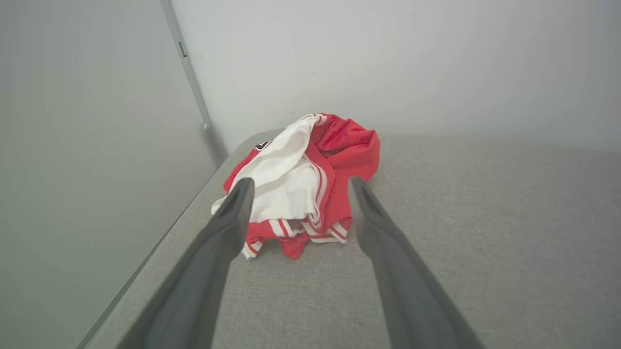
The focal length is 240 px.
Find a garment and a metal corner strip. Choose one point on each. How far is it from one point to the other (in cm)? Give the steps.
Garment: pixel (296, 189), depth ~ 23.2 cm
Metal corner strip: pixel (194, 82), depth ~ 67.0 cm
Gap in the image plane ~ 40.7 cm
Depth gap = 67.0 - 23.2 = 43.8 cm
Distance = sqrt(gap in the image plane**2 + depth gap**2) = sqrt(40.7**2 + 43.8**2) = 59.8 cm
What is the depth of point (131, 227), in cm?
52.4
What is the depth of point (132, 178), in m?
0.520
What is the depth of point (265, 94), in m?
0.655
